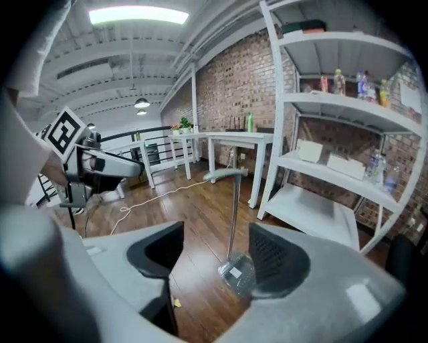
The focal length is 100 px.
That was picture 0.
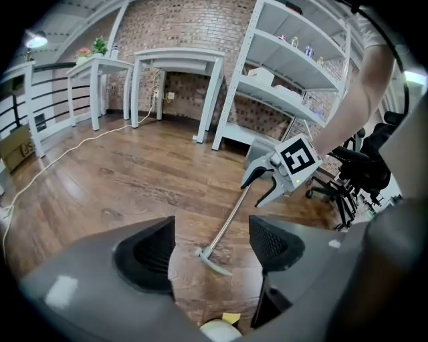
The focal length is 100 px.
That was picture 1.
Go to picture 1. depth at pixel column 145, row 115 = 1.3m
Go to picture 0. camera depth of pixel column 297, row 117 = 0.8m
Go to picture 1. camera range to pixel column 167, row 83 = 1.0m
